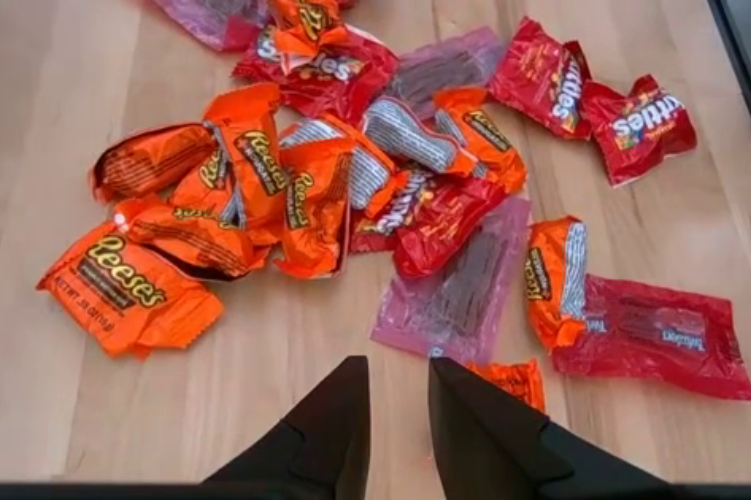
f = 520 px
If a card slides sideways across the lens and the red packet near 643,124 is still visible after the pinkish-mauve wrapper near 410,327 is hidden, which side did the card come from, left or right?
Left

If the orange packet near 142,308 were in the middle of the frame, which direction, left or right, would the camera turn to put the pinkish-mauve wrapper near 410,327 there instead?
Right

To grab the red packet near 643,124 from the side while staying clear of the orange packet near 142,308, approach from its right or left side, camera's view?
Right

